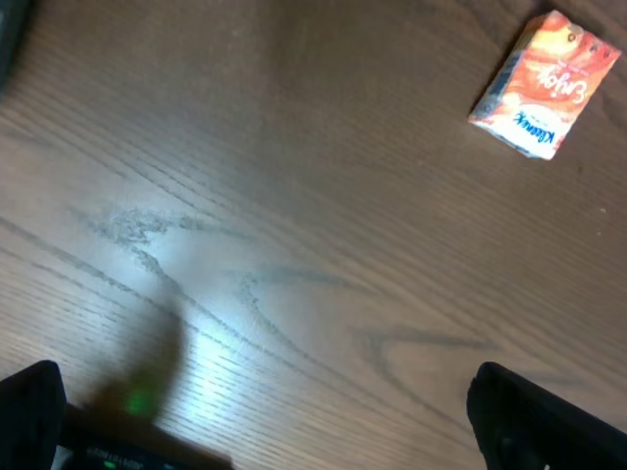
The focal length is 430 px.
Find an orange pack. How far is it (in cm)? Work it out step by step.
Location: (559, 60)
Endpoints: (506, 61), (582, 109)
Size in pixels = sqrt((582 - 506)^2 + (109 - 61)^2) = 90 px
Real size ≈ 5.4 cm
Distance = focal length * real size / size in pixels = 430 * 5.4 / 90 = 25.8 cm
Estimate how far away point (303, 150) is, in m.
0.29
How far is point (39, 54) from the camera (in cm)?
27.1
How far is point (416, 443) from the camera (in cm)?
36.5
